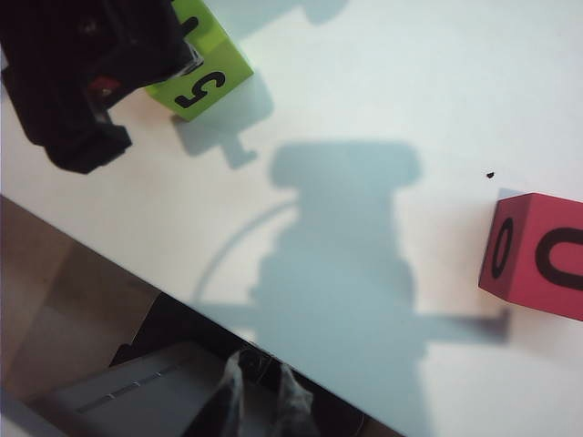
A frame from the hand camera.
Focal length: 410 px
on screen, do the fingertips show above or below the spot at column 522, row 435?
above
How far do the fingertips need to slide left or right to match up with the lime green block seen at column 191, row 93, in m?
left by 0.06 meters
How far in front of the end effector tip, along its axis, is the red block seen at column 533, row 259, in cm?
approximately 9 centimeters
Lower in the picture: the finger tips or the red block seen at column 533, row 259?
the finger tips
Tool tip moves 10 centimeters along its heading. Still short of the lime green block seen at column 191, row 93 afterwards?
yes
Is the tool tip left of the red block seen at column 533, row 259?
yes
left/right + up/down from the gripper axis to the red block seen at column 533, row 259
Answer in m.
right by 0.11 meters, down by 0.03 meters
